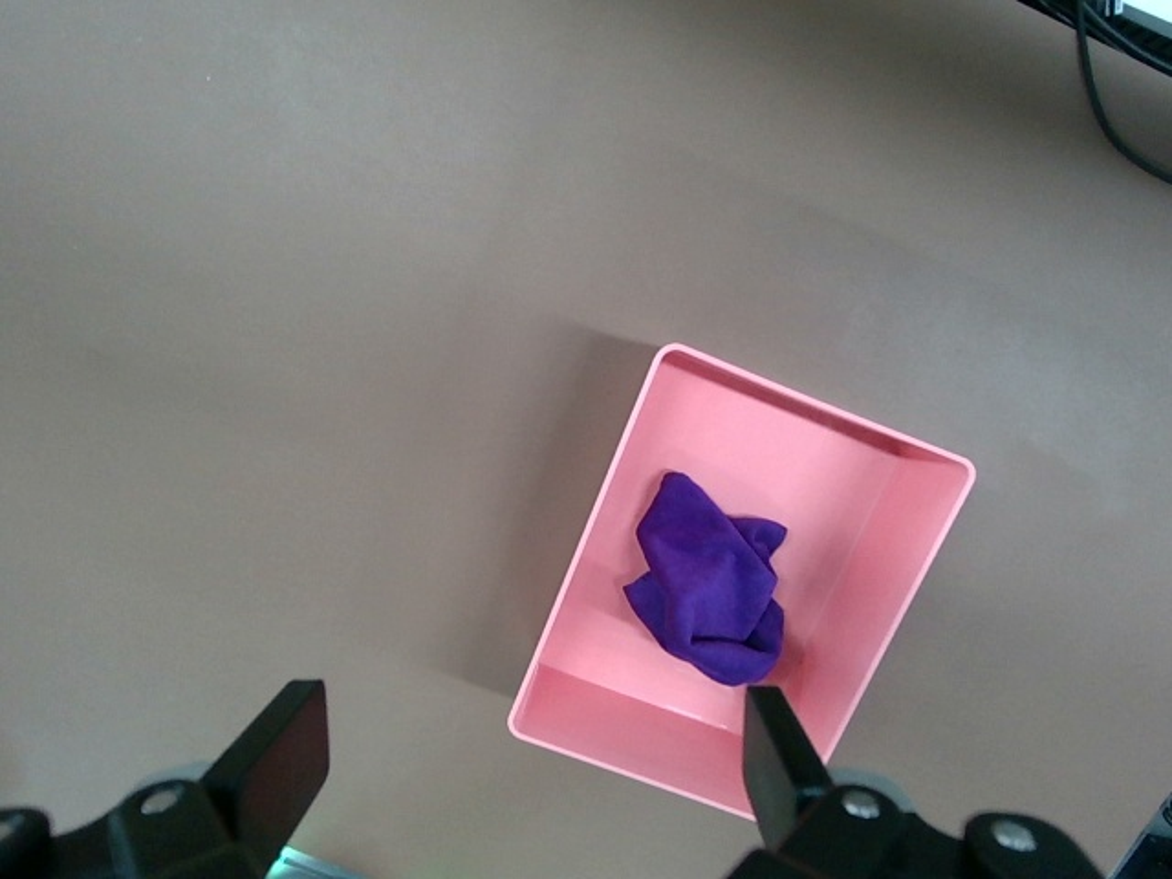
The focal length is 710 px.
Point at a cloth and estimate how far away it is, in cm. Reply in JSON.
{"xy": [705, 603], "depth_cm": 57.6}
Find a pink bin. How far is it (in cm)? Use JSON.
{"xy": [868, 499], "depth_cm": 59.8}
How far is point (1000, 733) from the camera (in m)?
0.642
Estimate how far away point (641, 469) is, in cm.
59.8
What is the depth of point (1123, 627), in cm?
61.9
